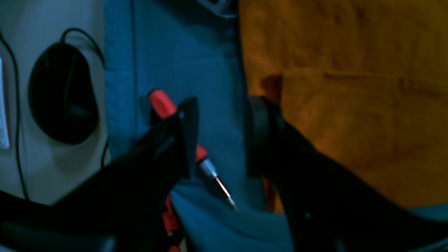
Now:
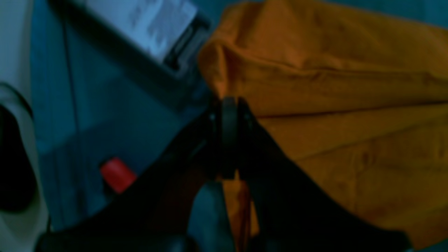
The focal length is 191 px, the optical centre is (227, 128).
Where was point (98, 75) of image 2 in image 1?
[153, 21]
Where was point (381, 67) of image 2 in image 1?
out of view
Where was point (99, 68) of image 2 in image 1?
[154, 15]
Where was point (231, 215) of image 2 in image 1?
hidden
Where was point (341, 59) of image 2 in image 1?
out of view
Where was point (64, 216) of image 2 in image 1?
[118, 136]
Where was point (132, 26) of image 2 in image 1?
out of view
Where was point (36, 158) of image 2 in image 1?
[100, 93]
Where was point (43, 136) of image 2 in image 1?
[109, 67]
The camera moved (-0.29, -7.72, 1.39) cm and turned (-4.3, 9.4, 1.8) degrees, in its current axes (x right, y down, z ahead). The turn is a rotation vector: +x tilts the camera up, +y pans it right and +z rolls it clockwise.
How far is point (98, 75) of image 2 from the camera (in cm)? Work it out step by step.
Match in image 1: (153, 21)
Lens distortion: small
Without the rotation = (153, 21) rotated by (4.3, -9.4, -1.8) degrees = (105, -6)
Disparity in y = -6 - 75 = -81 px
Pixels from centre = -6 - 128 = -134 px
Depth = (focal length * move down - pixels from centre * move ahead) / disparity = (191 * (-7.72) - (-134) * 1.39) / (-81) = (-1474.52 - (-186.26)) / (-81) = -1288.26 / (-81) = 15.9 cm
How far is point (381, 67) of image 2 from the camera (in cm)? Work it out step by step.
Match in image 1: out of view, so can't triangulate
Depth ≈ 13.5 cm
